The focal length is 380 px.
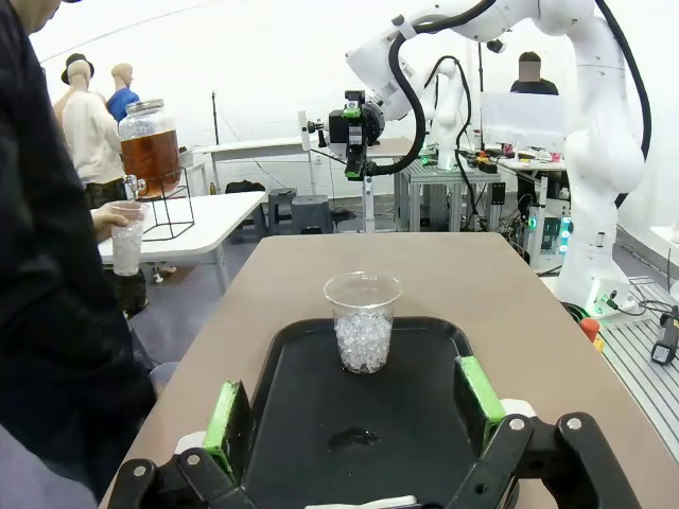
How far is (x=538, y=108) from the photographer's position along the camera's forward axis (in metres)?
2.027

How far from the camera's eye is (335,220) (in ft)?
11.750

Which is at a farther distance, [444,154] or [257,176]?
[257,176]

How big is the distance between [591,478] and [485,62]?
4199 millimetres

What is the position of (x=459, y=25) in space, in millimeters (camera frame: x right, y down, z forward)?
(211, -466, 593)

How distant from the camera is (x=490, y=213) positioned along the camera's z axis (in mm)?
2415

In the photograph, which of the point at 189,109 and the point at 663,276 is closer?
the point at 663,276

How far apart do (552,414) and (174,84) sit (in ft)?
14.549

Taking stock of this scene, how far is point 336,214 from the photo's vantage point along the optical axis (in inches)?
141.95

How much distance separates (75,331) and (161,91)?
4181 mm

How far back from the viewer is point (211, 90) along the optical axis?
3612 millimetres

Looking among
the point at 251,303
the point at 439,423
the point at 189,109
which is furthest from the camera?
the point at 189,109

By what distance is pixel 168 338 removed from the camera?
2092mm

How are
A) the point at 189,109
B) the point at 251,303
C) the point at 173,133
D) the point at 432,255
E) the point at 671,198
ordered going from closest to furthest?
the point at 251,303
the point at 432,255
the point at 173,133
the point at 671,198
the point at 189,109

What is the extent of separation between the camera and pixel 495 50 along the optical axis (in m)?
2.356

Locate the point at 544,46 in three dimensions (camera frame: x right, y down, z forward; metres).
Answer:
(2.126, -2.459, 3.232)

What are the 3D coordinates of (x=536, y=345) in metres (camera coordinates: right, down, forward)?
(0.271, 0.102, 0.499)

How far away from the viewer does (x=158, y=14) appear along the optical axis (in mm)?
3164

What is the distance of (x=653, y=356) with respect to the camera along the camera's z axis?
587mm

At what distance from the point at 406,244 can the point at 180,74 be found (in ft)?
12.812

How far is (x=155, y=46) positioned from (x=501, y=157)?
3732 millimetres

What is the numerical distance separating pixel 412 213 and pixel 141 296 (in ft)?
6.420

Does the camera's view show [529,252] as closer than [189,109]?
Yes
